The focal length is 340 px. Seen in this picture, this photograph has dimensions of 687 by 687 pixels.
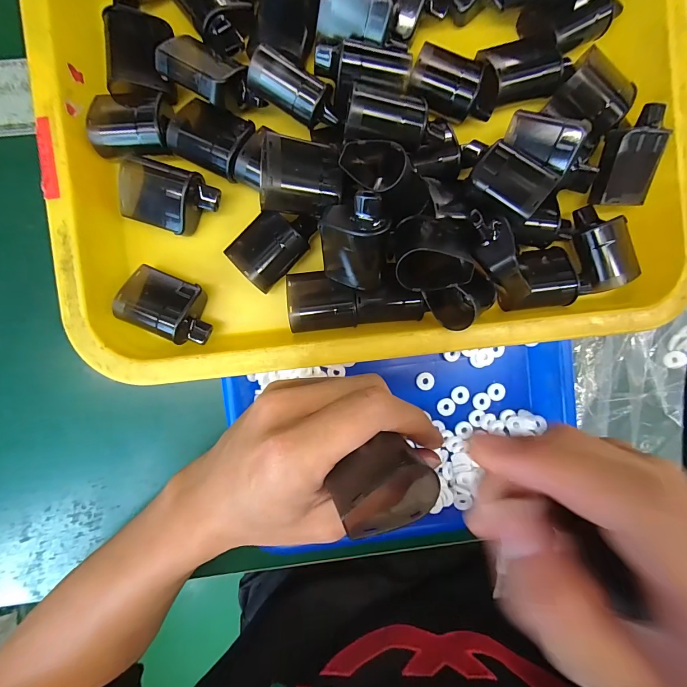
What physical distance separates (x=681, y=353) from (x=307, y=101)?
33.4cm

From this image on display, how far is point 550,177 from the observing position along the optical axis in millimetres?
188

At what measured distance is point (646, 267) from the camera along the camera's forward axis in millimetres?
221

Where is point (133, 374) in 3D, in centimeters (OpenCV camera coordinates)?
(-12.0, 1.7, 19.5)

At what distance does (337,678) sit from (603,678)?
0.203 metres

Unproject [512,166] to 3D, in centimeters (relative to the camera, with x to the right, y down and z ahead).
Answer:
(9.4, -9.9, 19.1)

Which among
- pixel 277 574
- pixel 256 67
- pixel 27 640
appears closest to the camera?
pixel 256 67

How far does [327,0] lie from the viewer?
0.195 m

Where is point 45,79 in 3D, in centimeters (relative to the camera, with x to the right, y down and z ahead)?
(-16.4, -14.5, 18.8)

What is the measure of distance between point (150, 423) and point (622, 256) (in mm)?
356

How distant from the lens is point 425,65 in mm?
204

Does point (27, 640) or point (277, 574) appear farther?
point (277, 574)

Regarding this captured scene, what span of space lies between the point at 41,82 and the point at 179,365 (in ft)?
0.561

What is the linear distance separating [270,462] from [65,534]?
0.247 meters

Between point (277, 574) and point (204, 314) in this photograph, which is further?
point (277, 574)

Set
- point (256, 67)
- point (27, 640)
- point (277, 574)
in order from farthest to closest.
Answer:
point (277, 574) → point (27, 640) → point (256, 67)

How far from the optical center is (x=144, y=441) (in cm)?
26.2

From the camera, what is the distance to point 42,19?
0.188 metres

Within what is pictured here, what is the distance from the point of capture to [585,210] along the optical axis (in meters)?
0.221

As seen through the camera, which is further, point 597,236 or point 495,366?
point 495,366

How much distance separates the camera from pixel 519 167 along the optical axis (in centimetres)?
19.0

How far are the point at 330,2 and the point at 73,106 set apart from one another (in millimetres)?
160

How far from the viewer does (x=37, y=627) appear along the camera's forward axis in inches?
8.36
